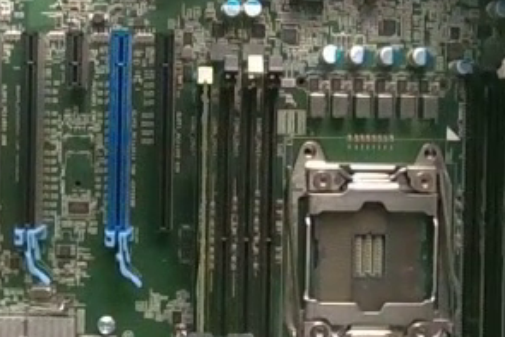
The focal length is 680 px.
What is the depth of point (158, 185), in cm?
31.4
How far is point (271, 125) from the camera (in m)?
0.311
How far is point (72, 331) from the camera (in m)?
0.310
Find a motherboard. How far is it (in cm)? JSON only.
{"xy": [146, 146], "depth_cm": 31.5}
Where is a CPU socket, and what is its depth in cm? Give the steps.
Position in the image: (370, 254)
Edge pixels: (286, 251), (453, 254)
Apparent span = √((453 − 286)² + (254 − 251)²) = 167 px
Real span ≈ 7.7 cm
Depth = focal length × real span / apparent span = 680 × 7.7 / 167 = 31.4 cm
